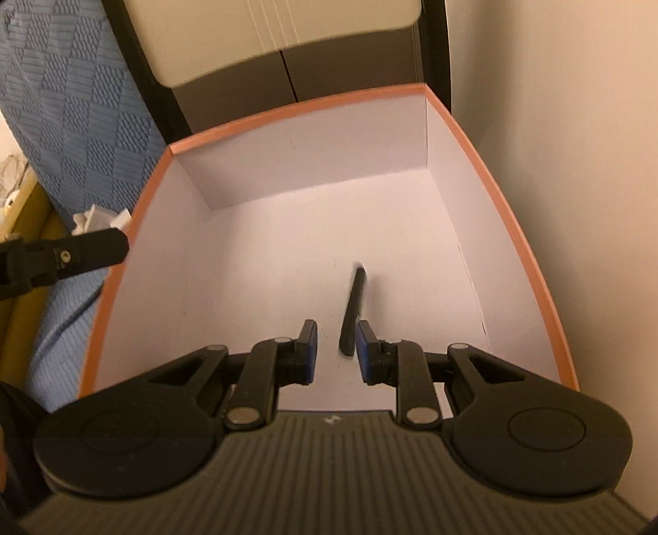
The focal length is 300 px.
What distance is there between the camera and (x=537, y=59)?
26.4 cm

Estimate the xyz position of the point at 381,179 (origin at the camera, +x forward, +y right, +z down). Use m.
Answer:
(0.351, 0.055, -0.087)

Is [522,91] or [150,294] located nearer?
[150,294]

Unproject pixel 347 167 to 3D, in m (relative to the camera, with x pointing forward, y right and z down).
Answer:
(0.344, 0.014, -0.100)

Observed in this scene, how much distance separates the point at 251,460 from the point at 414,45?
14.55 inches

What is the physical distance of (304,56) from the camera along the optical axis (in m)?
0.288

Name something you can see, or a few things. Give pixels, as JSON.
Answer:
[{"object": "black pen", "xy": [353, 308]}, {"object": "box", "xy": [510, 214]}]

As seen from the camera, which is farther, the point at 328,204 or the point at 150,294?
the point at 328,204

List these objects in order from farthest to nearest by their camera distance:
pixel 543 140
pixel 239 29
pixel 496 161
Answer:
1. pixel 496 161
2. pixel 543 140
3. pixel 239 29

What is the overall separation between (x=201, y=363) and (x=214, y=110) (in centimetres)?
33.4

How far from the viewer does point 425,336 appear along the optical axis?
0.786 ft

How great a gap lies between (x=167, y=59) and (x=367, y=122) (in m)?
0.232

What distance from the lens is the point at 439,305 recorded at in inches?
9.95

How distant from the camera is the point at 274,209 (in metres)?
0.360

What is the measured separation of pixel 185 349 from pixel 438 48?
405 mm

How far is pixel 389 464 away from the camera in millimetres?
42

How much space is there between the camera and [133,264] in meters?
0.219

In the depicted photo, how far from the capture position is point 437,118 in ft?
0.867
